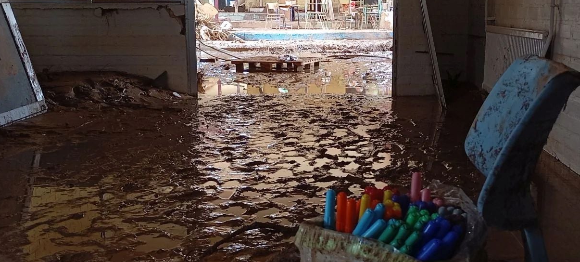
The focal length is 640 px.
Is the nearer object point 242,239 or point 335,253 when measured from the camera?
point 335,253

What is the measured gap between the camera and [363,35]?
17.8 metres

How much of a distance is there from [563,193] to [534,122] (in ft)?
9.05

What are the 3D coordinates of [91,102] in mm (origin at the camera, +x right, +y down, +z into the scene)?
(-2258, -317, 7427)

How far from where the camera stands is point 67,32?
8093mm

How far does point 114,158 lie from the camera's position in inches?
195

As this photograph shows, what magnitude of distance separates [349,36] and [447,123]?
38.3ft

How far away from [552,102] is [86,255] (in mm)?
2334

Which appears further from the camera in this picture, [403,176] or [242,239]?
[403,176]

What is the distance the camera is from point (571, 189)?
157 inches

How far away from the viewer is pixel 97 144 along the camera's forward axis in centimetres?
551

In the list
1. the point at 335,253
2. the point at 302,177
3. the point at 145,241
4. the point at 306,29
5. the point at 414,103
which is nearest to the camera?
the point at 335,253

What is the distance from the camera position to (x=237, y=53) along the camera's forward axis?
13.7m

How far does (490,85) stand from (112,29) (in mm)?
4623

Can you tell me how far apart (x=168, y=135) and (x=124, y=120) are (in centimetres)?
99

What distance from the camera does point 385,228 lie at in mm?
1695

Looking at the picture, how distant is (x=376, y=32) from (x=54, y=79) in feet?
39.2

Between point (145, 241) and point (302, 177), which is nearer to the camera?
point (145, 241)

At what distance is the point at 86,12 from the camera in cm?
804

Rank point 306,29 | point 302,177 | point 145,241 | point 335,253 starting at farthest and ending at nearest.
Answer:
point 306,29, point 302,177, point 145,241, point 335,253

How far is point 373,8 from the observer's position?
20.5m

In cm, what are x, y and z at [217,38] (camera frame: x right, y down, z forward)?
(-186, -236, 1659)

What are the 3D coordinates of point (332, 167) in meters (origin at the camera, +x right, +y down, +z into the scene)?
(0.30, 0.26, 4.55)
